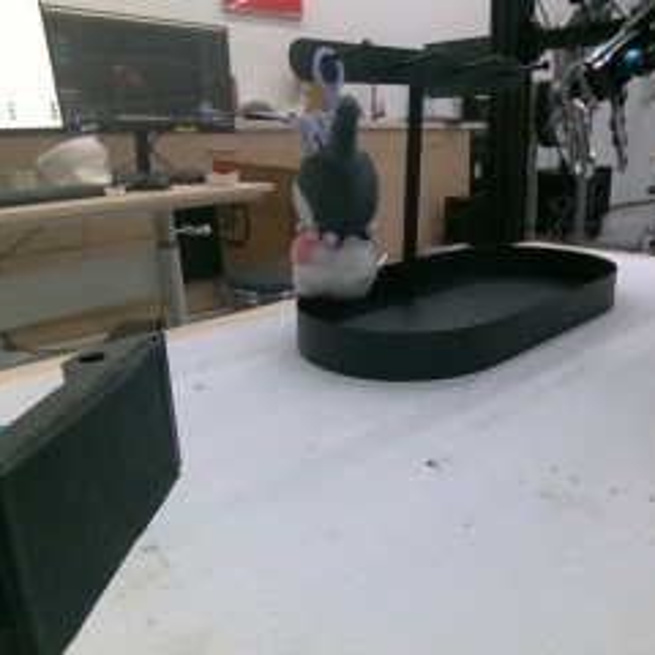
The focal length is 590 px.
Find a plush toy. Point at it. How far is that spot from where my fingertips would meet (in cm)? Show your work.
Where the fingertips would meet: pixel (453, 360), depth: about 11.2 cm
Plush toy: pixel (337, 184), depth: about 36.5 cm
Forward = object depth - fingertip depth = 36.5 - 11.2 = 25.3 cm
Right of the fingertips: about -4.7 cm
Down from the fingertips: about -9.3 cm
Distance = sqrt(forward^2 + right^2 + down^2) = sqrt(25.3^2 + (-4.7)^2 + (-9.3)^2) = 27.4 cm
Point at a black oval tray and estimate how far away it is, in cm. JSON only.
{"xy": [459, 307], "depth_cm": 47.8}
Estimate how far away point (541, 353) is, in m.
0.38
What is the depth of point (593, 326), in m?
0.43
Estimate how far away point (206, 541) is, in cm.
20.4
